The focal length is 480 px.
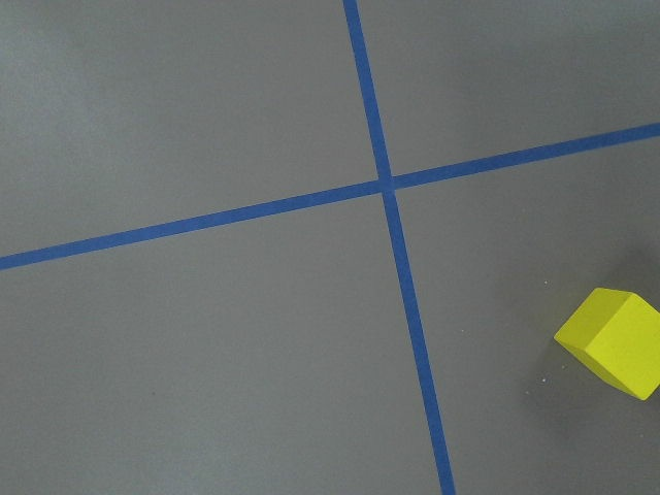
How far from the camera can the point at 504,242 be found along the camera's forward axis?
354mm

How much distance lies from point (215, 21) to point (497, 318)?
0.310 meters

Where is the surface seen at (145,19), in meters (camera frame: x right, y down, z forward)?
(-0.142, -0.178, 0.369)

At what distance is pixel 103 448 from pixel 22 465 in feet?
0.222

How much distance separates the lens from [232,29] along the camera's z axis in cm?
36.6

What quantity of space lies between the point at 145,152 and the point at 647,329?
36.8 cm

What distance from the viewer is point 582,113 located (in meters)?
0.352

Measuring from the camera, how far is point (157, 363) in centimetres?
36.5

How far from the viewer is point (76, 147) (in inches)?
14.57

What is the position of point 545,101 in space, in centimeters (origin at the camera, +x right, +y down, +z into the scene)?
(15.9, -11.0, 35.4)

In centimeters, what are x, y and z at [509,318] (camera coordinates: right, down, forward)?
(13.3, 5.1, 35.2)

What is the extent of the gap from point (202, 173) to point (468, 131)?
203 mm

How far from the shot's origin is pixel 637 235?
1.144ft

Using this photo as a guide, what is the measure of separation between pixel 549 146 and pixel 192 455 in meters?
0.353

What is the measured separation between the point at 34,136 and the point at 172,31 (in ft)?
0.444

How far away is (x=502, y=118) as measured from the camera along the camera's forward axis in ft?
1.165

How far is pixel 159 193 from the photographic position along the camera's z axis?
1.203 ft

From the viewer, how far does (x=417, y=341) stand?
35.6cm
